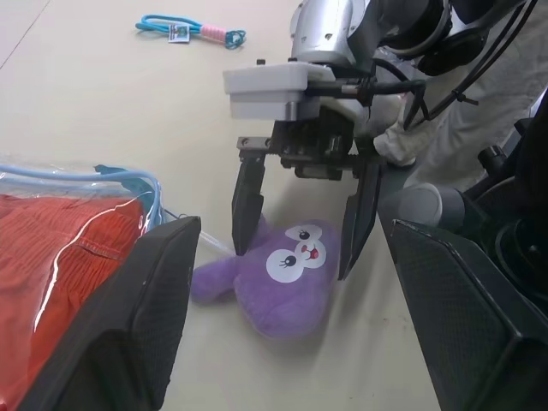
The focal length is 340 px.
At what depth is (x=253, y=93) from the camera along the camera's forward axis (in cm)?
18.8

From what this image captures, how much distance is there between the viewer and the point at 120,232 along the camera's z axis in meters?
0.251

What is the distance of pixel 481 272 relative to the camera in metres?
0.067

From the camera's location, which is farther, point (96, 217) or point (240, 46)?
point (240, 46)

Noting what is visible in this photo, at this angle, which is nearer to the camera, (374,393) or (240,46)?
(374,393)

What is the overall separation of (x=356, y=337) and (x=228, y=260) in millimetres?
113

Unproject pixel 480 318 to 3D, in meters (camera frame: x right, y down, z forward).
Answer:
(0.039, 0.021, 0.062)

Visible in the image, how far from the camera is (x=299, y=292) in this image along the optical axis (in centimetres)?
21.9

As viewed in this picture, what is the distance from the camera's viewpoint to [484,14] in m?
0.304

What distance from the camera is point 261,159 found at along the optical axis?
0.835 feet

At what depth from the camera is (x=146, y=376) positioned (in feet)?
0.207

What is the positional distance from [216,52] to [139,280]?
1.539 feet

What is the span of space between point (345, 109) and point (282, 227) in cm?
12.1

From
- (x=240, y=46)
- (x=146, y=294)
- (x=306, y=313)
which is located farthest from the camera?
(x=240, y=46)

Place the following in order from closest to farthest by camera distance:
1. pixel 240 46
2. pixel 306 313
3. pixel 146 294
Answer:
1. pixel 146 294
2. pixel 306 313
3. pixel 240 46

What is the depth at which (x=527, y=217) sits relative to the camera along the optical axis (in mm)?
341

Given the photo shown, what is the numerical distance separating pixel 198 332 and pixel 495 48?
1.291 feet

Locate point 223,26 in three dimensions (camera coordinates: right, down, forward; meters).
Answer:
(-0.078, -0.278, 0.513)

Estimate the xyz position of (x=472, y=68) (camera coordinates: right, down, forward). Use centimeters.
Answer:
(21.7, -15.3, 36.5)

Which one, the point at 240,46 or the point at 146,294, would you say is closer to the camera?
the point at 146,294

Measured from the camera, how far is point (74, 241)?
24.1 centimetres

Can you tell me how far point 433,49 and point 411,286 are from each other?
310 mm

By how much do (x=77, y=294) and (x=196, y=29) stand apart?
40.4 cm
